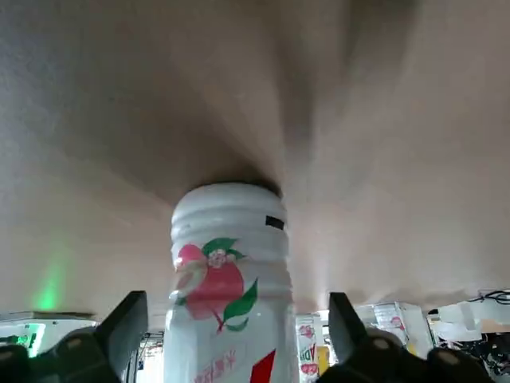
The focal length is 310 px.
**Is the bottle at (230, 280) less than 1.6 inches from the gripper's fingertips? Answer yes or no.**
yes

